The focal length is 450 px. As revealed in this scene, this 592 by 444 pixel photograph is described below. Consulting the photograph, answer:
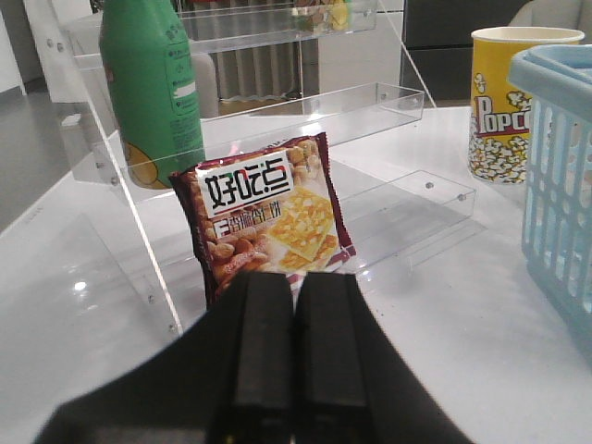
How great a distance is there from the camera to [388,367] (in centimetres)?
8.0

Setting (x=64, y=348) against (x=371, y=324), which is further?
(x=64, y=348)

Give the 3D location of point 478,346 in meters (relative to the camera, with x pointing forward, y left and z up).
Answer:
(0.338, -0.135, -0.107)

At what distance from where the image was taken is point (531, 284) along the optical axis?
15.79 inches

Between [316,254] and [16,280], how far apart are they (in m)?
0.29

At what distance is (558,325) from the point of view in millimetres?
355

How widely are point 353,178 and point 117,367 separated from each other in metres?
0.39

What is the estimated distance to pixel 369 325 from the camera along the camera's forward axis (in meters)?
0.09

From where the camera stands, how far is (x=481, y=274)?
0.42m

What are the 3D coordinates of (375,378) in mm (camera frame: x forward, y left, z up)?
(76, -13, -29)

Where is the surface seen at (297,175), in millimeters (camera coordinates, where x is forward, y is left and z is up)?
(383, 0, 22)

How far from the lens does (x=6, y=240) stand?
510mm

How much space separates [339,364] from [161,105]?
30.6 cm

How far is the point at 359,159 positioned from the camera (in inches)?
27.14

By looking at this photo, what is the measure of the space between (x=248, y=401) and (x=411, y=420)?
0.97 inches

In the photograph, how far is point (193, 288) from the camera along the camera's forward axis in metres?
0.41

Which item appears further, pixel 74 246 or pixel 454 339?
pixel 74 246

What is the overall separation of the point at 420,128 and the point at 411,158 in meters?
0.15

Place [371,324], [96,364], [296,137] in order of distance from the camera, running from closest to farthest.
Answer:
[371,324] < [96,364] < [296,137]

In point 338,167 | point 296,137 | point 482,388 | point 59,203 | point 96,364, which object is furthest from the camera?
point 338,167

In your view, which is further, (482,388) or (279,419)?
(482,388)

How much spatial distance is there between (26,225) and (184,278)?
0.25m

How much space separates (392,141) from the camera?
75.7 cm
